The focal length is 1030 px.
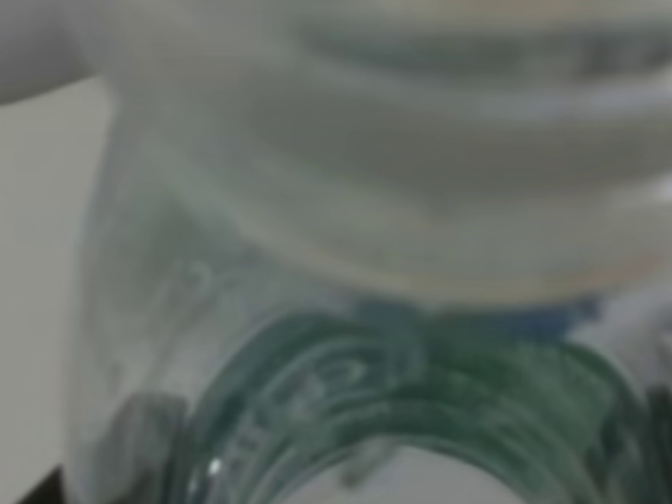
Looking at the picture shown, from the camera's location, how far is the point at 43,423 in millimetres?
249

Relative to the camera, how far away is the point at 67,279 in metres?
0.28

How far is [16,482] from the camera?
0.24 metres

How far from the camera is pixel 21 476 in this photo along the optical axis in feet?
0.79

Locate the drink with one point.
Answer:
[452,321]

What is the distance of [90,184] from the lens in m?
0.30
